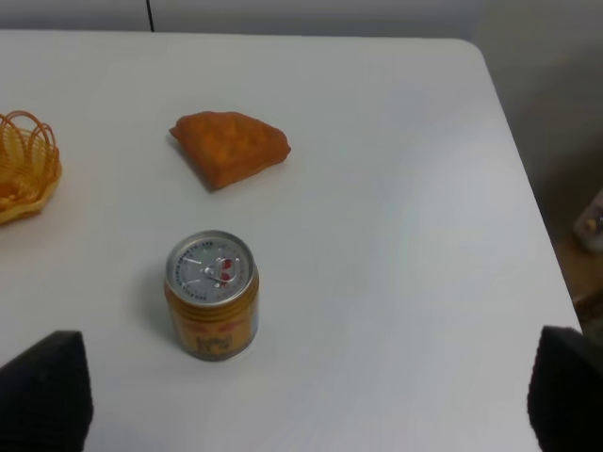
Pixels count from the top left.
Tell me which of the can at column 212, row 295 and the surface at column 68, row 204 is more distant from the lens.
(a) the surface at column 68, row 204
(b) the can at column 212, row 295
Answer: a
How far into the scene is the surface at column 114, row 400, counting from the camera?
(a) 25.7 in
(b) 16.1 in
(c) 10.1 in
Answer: b
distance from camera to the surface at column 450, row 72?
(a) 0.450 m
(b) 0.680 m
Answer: b
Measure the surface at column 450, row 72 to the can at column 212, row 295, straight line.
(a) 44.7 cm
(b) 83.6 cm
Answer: a
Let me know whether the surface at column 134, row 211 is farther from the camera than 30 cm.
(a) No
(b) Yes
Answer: b
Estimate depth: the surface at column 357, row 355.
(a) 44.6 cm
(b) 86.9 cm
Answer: a
